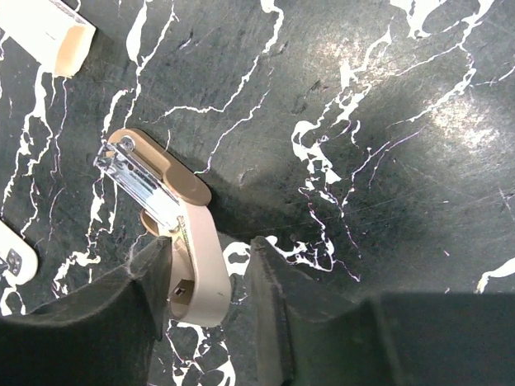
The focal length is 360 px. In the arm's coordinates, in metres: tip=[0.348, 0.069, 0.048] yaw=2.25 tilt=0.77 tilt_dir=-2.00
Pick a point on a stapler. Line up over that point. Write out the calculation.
Stapler: at (172, 194)
Spot straight below the gripper: (208, 243)
Offset right in the picture ≈ -0.025 m
Offset up in the picture ≈ 0.017 m
Picture right, in the arm's axes = (cos(yaw), sin(yaw)) = (cos(2.25), sin(2.25)) = (-0.628, 0.778)
Picture up, in the arm's axes = (-sin(yaw), cos(yaw)) = (-0.778, -0.628)
Move = offset right * picture right + offset up * picture up = -0.025 * (-0.628, 0.778) + 0.017 * (-0.778, -0.628) = (0.002, -0.030) m
New position = tip + move = (0.348, 0.069) + (0.002, -0.030) = (0.350, 0.039) m
Distance to move = sqrt(0.002^2 + (-0.030)^2) = 0.030 m
Lined up to begin with (within 0.02 m)? 0.030 >= 0.02, so no
